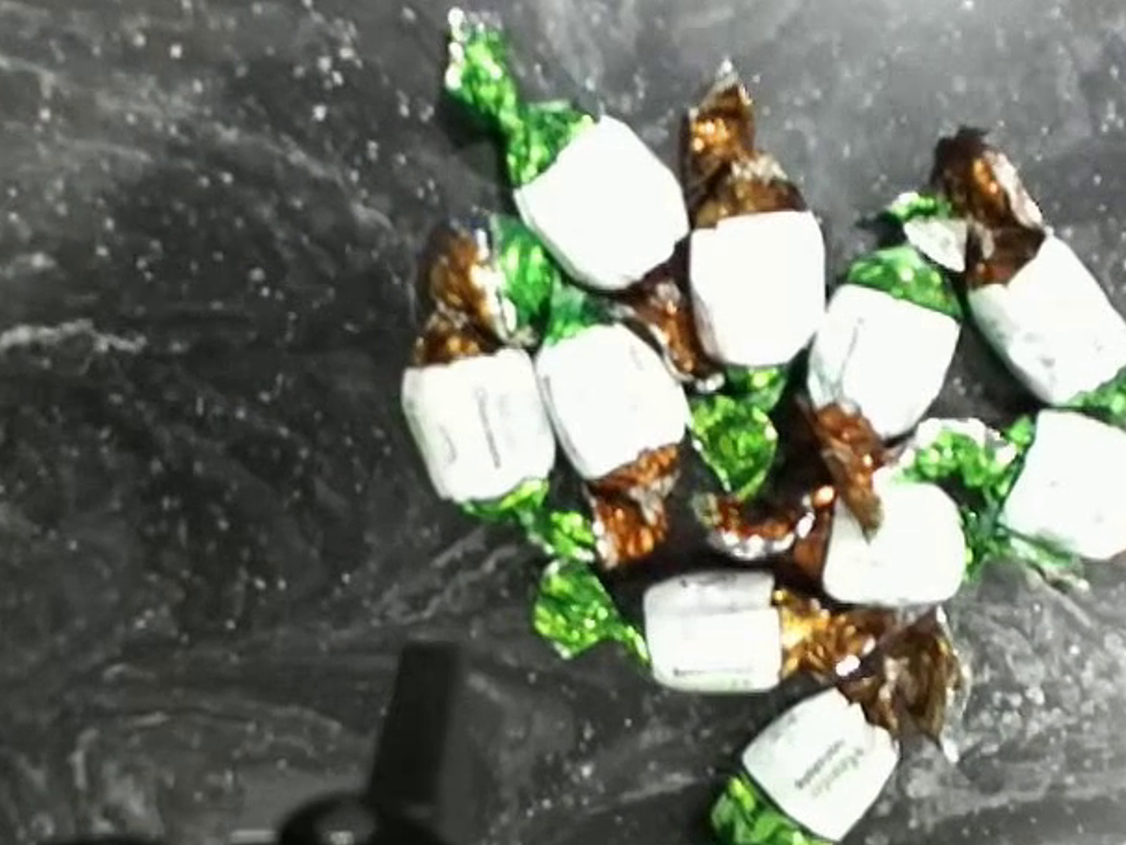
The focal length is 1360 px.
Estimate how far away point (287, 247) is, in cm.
21.3
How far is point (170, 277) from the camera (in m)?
0.214
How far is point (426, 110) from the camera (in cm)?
20.7
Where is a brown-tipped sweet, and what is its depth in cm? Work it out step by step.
Pixel: (981, 186)
Opposite edges: (967, 127), (1011, 277)
Size in pixels = sqrt((1011 - 967)^2 + (277 - 127)^2) = 156 px
Physical size: about 2.3 cm
Distance from the camera = focal length * physical size / size in pixels = 1360 * 2.3 / 156 = 20.1 cm
